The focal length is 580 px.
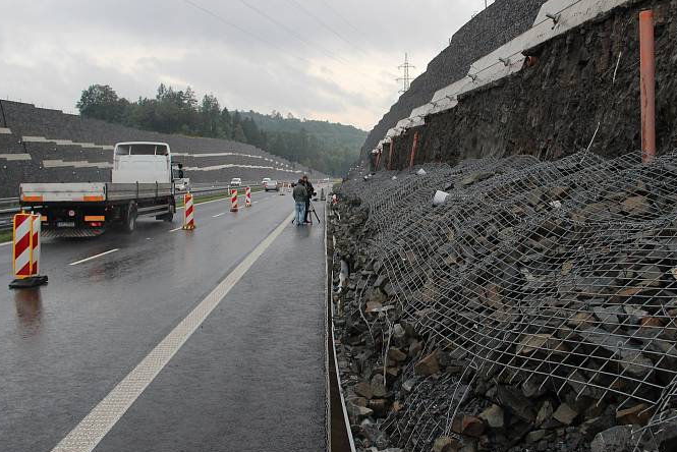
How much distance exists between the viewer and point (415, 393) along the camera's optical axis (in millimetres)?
4612

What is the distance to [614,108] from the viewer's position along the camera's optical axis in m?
9.77

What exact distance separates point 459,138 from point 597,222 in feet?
58.4

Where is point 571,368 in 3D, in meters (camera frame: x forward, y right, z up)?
(3.61, 1.47, -0.89)

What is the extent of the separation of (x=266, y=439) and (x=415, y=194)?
9334 millimetres

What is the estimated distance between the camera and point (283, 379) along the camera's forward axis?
5.59 m

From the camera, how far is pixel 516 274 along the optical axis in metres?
5.65

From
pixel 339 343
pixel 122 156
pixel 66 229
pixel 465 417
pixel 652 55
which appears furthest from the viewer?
pixel 122 156

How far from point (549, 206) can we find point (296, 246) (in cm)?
961

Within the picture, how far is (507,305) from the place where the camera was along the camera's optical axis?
4.84 metres

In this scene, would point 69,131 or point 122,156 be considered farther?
point 69,131

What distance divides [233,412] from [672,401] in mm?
3236

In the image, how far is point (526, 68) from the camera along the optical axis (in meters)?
15.1

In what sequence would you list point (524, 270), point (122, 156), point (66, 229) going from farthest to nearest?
point (122, 156), point (66, 229), point (524, 270)

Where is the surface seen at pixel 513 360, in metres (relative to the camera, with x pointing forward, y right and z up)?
(3.90, 1.19, -0.91)

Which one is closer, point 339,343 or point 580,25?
point 339,343

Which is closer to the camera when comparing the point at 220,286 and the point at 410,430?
the point at 410,430

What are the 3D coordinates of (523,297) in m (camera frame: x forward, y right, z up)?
(5.02, 1.62, -0.63)

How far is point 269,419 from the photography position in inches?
183

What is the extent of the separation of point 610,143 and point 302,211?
14.0 metres

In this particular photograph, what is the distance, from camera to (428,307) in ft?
19.2

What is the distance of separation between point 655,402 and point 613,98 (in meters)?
8.25

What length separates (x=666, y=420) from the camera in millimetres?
2574
